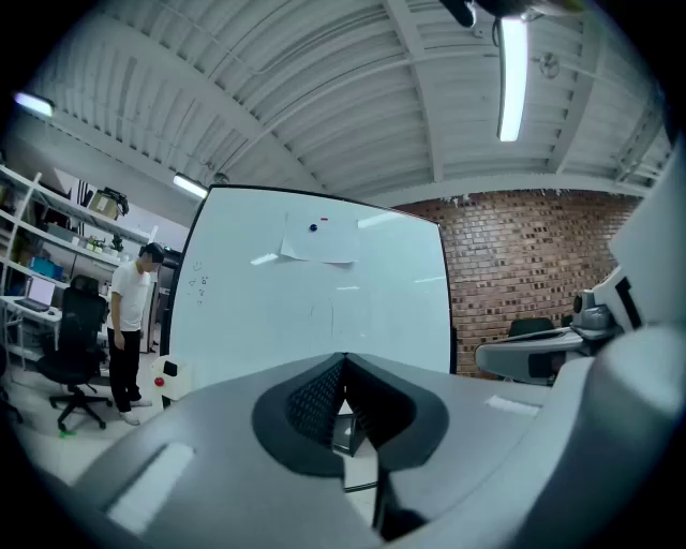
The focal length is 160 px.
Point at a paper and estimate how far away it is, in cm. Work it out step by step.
Position in the image: (323, 239)
Edges: (283, 235), (358, 240)
Size in the image = √((358 - 283)² + (240 - 235)²) = 75 px
Actual size ≈ 29.2 cm
Distance from the camera = focal length × actual size / size in the image = 160 × 29.2 / 75 = 62.3 cm
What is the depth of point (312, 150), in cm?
154.5
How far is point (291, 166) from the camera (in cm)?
166.2
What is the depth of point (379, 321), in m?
0.580
